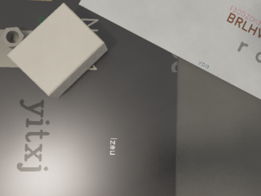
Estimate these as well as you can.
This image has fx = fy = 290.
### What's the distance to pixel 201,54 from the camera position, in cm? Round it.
Roughly 26 cm.

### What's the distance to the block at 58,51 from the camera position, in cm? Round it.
Looks like 24 cm.

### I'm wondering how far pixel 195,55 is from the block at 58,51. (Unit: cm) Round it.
Around 12 cm, point to point.

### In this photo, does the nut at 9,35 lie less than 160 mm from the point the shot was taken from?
No.

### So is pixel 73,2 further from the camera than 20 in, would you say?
No.

